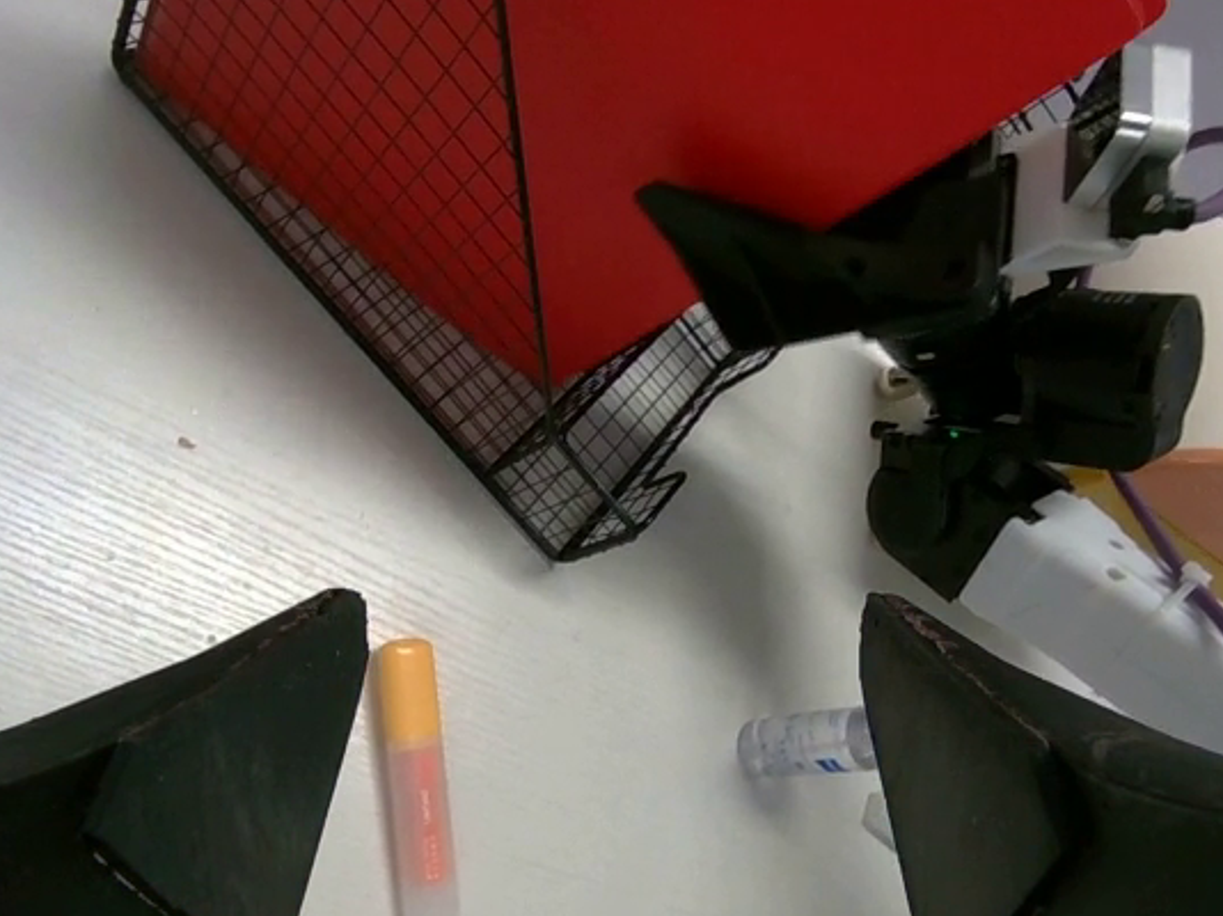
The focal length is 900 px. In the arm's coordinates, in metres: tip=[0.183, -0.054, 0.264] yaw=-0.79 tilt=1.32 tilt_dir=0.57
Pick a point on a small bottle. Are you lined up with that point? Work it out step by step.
Small bottle: pixel (807, 743)
Going straight down, the gripper lands at: (196, 735)
Offset right in the picture ~ 0.278 m
Offset up in the picture ~ 0.010 m
Picture right, in the arm's axes = (cos(yaw), sin(yaw)) = (cos(-0.79), sin(-0.79)) = (0.704, -0.710)
Picture up, in the arm's axes = (-sin(yaw), cos(yaw)) = (0.710, 0.704)
Move = offset right * picture right + offset up * picture up = 0.278 * (0.704, -0.710) + 0.010 * (0.710, 0.704) = (0.203, -0.190) m
New position = tip + move = (0.183, -0.054) + (0.203, -0.190) = (0.386, -0.244) m
Distance to move = sqrt(0.203**2 + (-0.190)**2) = 0.278 m
Lined up (within 0.02 m)? 0.278 >= 0.02, so no
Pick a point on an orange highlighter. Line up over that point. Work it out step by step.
Orange highlighter: pixel (406, 662)
Going straight down, the gripper lands at: (196, 735)
Offset right in the picture ~ 0.074 m
Offset up in the picture ~ 0.034 m
Picture right, in the arm's axes = (cos(yaw), sin(yaw)) = (cos(-0.79), sin(-0.79)) = (0.704, -0.710)
Picture up, in the arm's axes = (-sin(yaw), cos(yaw)) = (0.710, 0.704)
Move = offset right * picture right + offset up * picture up = 0.074 * (0.704, -0.710) + 0.034 * (0.710, 0.704) = (0.076, -0.029) m
New position = tip + move = (0.183, -0.054) + (0.076, -0.029) = (0.259, -0.083) m
Distance to move = sqrt(0.076**2 + (-0.029)**2) = 0.081 m
Already lined up (within 0.02 m)? 0.081 >= 0.02, so no
